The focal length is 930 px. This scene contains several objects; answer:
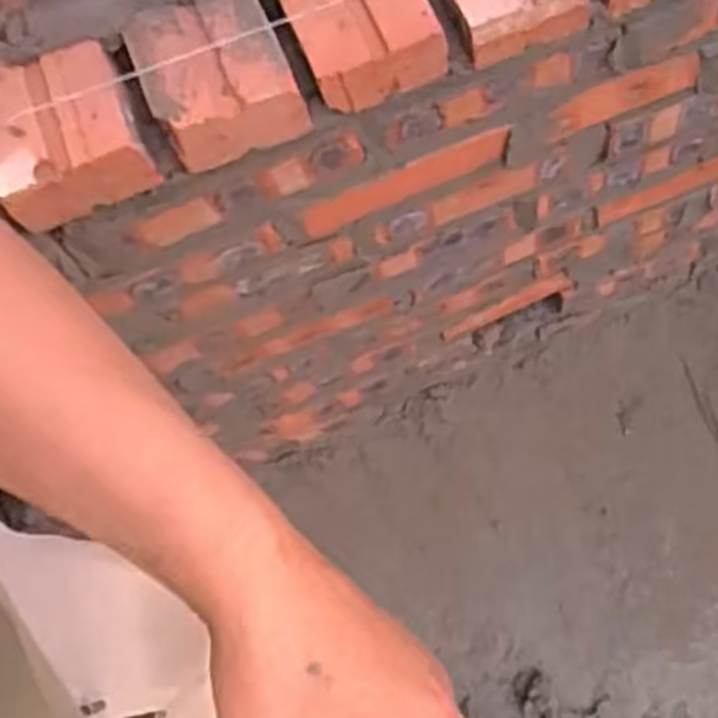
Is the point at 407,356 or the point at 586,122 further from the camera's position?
the point at 407,356

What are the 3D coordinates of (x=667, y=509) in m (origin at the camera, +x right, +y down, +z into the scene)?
(0.409, 0.201, 1.191)

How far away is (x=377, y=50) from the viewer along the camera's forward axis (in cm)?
61.8

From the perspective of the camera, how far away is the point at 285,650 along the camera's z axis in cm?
32.0

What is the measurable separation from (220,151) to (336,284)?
26.0 cm

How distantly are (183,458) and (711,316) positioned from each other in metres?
1.060

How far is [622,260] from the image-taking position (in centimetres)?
111.3

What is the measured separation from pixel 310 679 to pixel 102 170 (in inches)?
15.95

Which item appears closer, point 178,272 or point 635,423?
point 178,272

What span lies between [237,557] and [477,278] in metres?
0.723

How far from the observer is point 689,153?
0.913 meters

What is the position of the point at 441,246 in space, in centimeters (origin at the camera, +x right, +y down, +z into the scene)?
(8.2, -11.2, 91.3)

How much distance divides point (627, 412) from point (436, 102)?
67.1 cm

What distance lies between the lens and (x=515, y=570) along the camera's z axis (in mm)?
1213

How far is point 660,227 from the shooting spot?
106.7 centimetres

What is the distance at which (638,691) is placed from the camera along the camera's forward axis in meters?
1.142

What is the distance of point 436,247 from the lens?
911mm

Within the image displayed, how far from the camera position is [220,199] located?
70.7 centimetres

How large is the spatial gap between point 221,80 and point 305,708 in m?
0.439

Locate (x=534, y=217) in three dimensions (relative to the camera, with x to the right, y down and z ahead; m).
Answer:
(0.176, -0.143, 0.916)

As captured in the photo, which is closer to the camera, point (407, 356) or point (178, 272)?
point (178, 272)
